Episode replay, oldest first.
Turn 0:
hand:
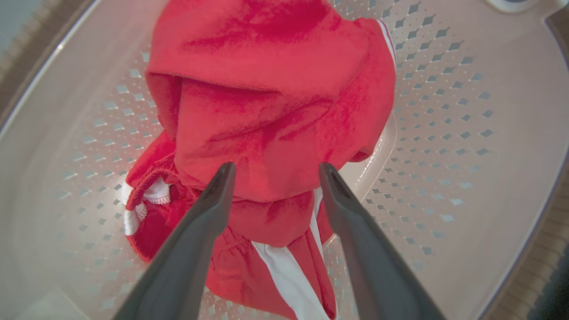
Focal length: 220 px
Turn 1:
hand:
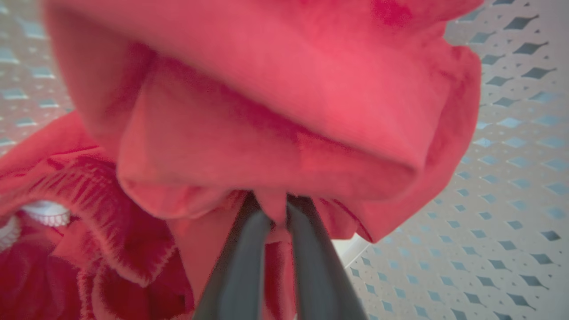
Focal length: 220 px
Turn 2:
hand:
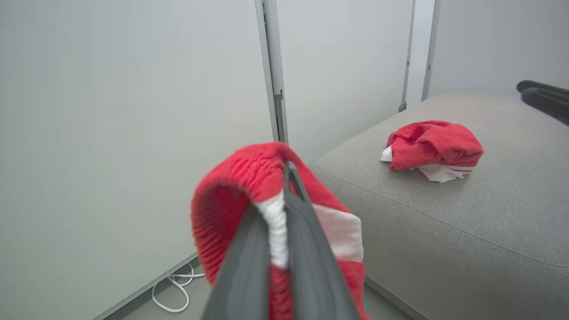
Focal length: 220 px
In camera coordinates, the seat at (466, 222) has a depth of 35.1 cm.
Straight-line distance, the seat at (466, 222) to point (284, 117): 61.2 cm.
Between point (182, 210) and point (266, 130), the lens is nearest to point (182, 210).
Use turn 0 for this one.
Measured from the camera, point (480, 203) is 11.3 cm away.
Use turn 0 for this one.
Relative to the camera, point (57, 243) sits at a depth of 12.6 cm.
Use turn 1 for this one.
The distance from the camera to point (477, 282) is 11.6 cm.
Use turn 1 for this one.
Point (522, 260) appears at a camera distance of 10.8 cm.
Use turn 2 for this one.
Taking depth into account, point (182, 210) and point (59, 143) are 32.6 cm apart.
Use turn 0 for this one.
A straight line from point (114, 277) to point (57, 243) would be 4.1 cm long.
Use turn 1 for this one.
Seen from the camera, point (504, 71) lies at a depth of 9.9 cm.
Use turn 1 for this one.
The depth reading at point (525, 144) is 10.8 cm.
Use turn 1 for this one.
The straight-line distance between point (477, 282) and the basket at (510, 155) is 7.4 cm.
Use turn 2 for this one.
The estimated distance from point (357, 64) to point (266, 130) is 57.8 cm.
